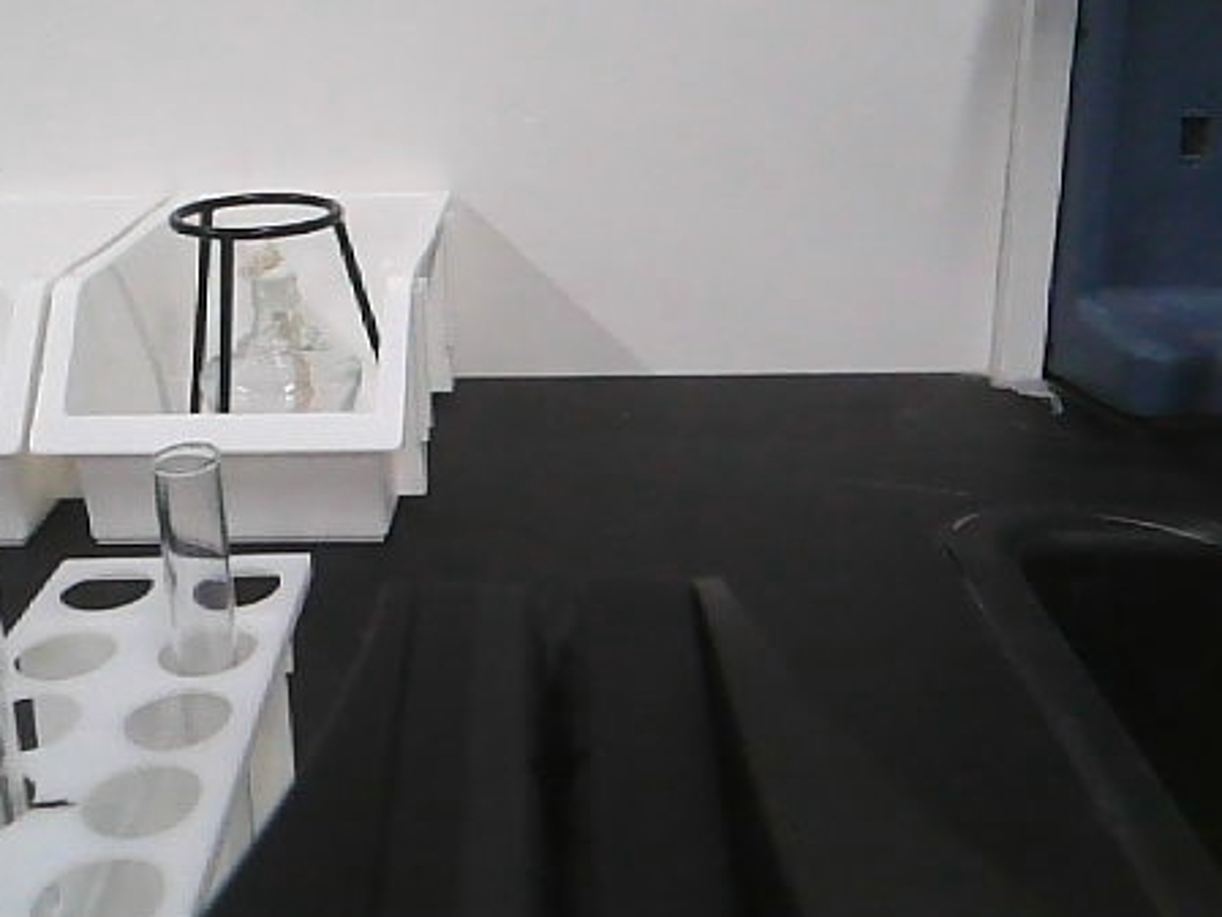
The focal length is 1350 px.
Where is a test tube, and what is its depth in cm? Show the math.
Location: (186, 472)
Opposite edges: (189, 444), (202, 672)
Size in pixels = √((202 - 189)² + (672 - 444)²) = 228 px
Real size ≈ 5.5 cm
Distance = focal length × real size / size in pixels = 1350 × 5.5 / 228 = 32.6 cm
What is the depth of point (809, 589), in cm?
55.2
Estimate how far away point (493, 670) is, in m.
0.096
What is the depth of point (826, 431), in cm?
70.6
